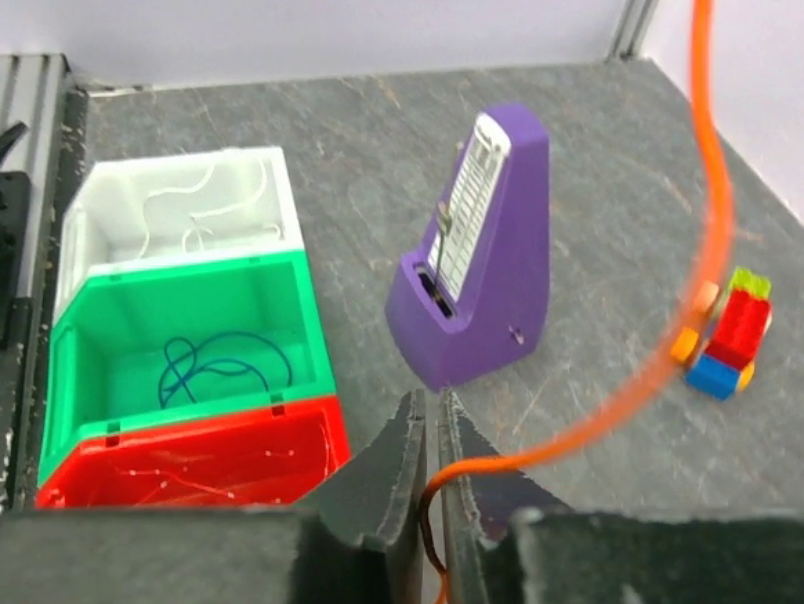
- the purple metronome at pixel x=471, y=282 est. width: 9.7 centimeters
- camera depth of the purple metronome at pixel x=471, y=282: 40.0 centimeters
